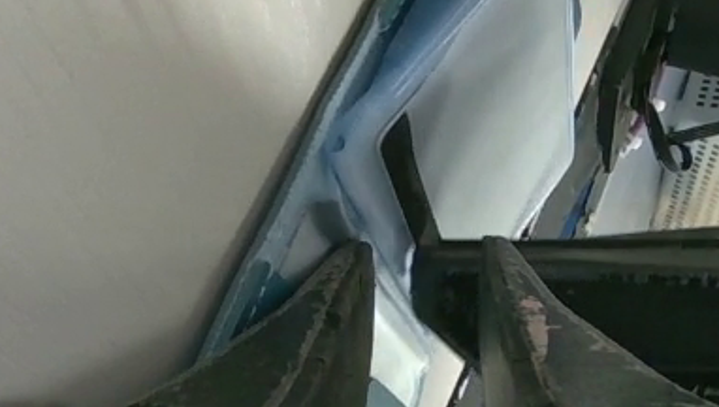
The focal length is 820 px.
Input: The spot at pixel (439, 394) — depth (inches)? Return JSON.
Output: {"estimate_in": 10}
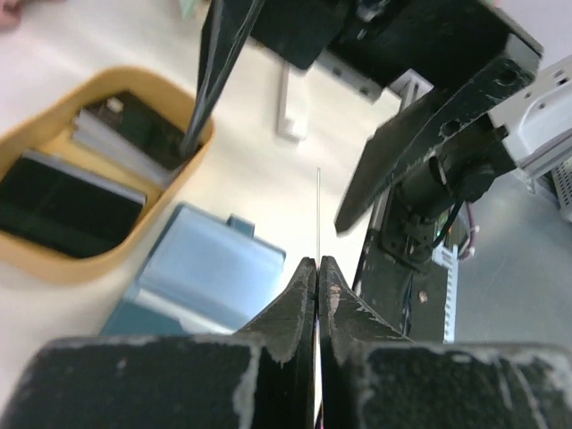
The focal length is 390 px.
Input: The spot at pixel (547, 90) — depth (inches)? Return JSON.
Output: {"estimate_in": 13}
